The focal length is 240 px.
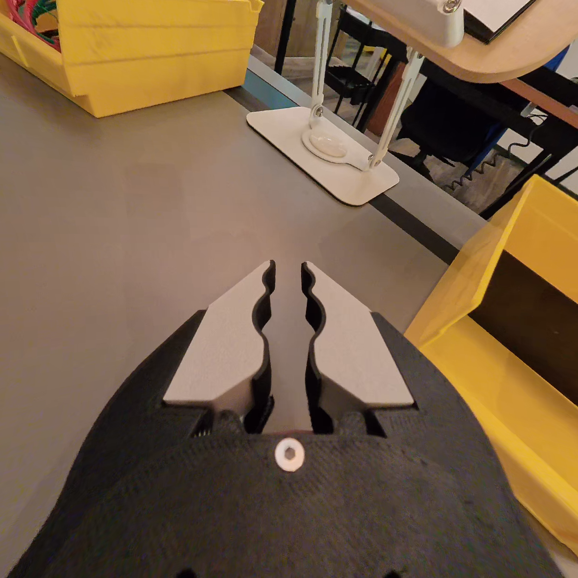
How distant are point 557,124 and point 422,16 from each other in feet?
4.45

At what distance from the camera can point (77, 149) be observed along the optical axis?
0.24 m

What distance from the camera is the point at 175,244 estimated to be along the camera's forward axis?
214mm

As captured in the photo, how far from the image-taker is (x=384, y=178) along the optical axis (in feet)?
1.26

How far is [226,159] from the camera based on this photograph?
0.30 m

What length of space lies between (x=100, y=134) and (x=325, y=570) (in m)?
0.37

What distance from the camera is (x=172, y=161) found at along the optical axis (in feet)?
0.88

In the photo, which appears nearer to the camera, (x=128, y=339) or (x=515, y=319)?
(x=128, y=339)

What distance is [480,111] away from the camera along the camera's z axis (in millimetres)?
1431

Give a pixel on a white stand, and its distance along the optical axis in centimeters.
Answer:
[328,156], 36.0 centimeters

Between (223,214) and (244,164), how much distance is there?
0.10 metres

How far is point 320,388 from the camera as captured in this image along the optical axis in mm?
71

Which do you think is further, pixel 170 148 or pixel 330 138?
pixel 330 138

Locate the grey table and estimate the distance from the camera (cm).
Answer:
[125, 203], 22.1 cm

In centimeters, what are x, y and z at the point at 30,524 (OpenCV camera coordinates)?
(-11.9, 10.8, 11.1)

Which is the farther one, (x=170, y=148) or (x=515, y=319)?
(x=170, y=148)

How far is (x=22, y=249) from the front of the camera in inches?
6.85

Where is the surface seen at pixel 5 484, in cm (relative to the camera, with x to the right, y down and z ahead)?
(-13.5, 9.3, 11.5)

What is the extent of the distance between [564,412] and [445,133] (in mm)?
1801
